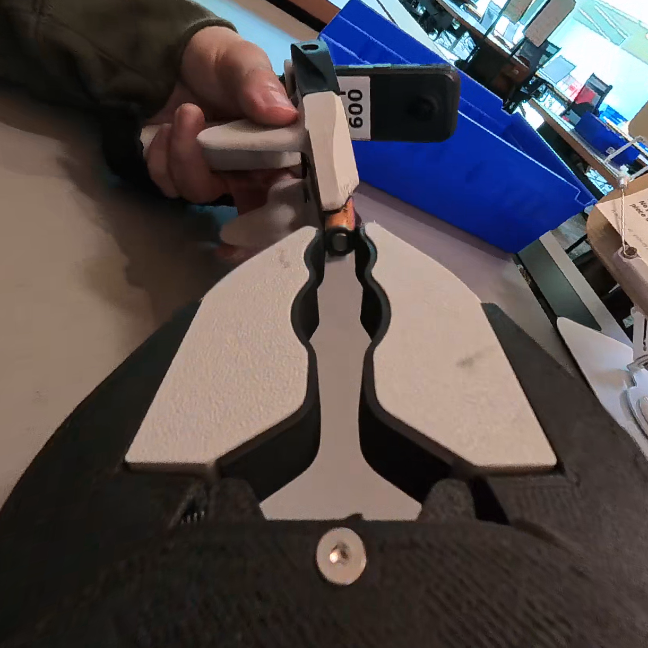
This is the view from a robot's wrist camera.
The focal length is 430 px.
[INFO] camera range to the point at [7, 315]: 17 centimetres
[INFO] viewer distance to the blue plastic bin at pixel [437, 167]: 38 centimetres
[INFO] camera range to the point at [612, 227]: 35 centimetres
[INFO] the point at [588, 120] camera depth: 200 centimetres
